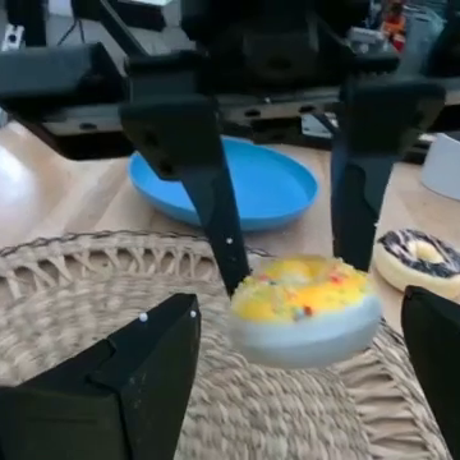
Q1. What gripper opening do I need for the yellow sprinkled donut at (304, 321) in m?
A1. Around 0.04 m

